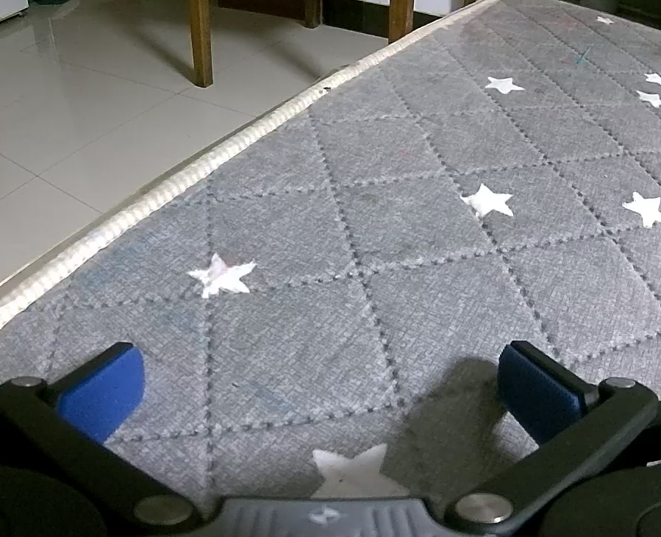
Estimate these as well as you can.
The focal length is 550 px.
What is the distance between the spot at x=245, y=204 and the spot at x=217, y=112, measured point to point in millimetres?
1525 mm

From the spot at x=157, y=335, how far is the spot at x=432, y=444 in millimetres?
89 mm

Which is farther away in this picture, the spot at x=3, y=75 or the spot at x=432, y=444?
The spot at x=3, y=75

